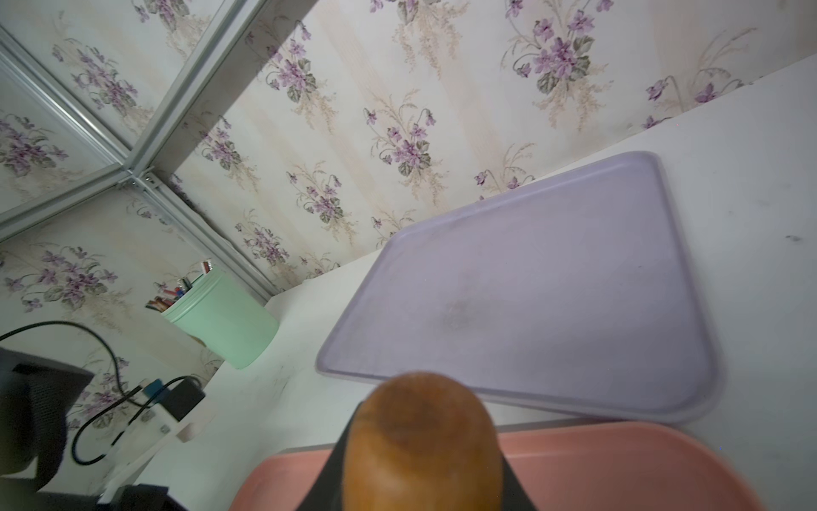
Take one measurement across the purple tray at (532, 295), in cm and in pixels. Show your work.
True size ~ 30.5 cm
Edge pixels: (353, 378), (690, 276)
Apparent size = sqrt((690 - 353)**2 + (378 - 276)**2) = 352 px
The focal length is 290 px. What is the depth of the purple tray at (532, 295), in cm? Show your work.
Distance from the camera = focal length * true size / apparent size = 290 * 30.5 / 352 = 25.1 cm
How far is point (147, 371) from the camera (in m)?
0.550
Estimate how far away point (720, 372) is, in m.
0.155
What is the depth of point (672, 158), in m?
0.285
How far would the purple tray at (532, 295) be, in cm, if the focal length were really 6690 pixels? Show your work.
Distance from the camera = focal length * true size / apparent size = 6690 * 30.5 / 352 = 579.7 cm
